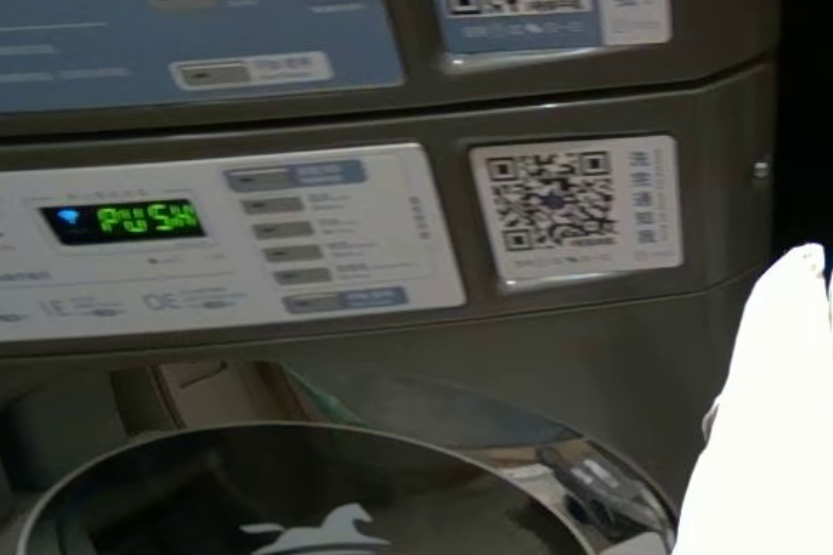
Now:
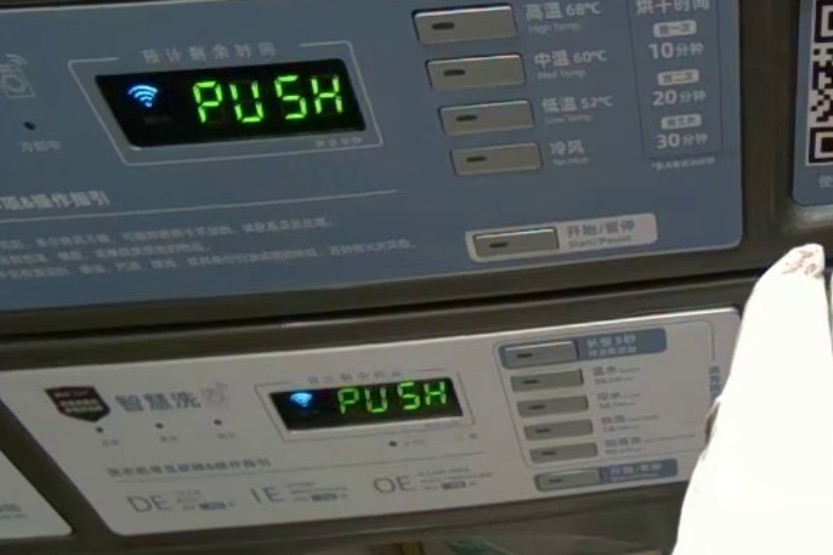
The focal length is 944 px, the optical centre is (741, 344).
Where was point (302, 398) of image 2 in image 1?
[69, 215]
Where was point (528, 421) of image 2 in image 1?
[264, 243]
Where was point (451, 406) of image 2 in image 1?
[196, 227]
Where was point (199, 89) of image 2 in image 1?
out of view
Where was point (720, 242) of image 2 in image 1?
[387, 81]
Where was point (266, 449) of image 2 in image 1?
[45, 263]
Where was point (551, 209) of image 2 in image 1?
[237, 45]
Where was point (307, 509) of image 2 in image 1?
[93, 325]
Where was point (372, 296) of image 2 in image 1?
[106, 119]
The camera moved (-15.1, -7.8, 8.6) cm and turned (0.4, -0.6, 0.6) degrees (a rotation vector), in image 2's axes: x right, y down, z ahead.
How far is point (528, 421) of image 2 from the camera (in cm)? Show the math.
Same point in image 1: (264, 243)
Lens distortion: small
With the camera's turn undone = (264, 243) rotated by (-0.4, 0.6, -0.6) degrees = (276, 255)
Shift in x = 276 - 528 = -252 px
Pixels from centre = 276 - 741 = -465 px
Depth = (focal length * move right - pixels from centre * move ahead) / shift = (944 * (-15.1) - (-465) * 8.6) / (-252) = (-14254.4 - (-3999)) / (-252) = -10255.4 / (-252) = 40.7 cm
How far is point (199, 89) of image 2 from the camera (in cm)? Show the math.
Same point in image 1: out of view, so can't triangulate
Depth by eye ~ 28.1 cm
